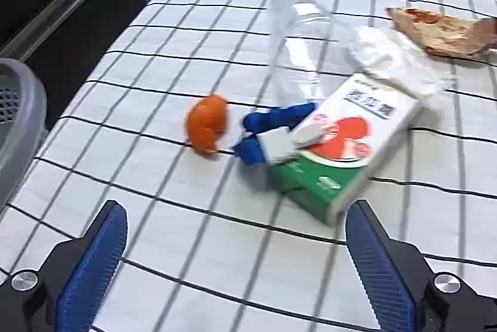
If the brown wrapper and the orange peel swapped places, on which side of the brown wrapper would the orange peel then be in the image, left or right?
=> right
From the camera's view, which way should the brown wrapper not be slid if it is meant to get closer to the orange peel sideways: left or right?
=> right
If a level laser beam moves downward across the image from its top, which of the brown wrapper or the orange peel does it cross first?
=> the brown wrapper
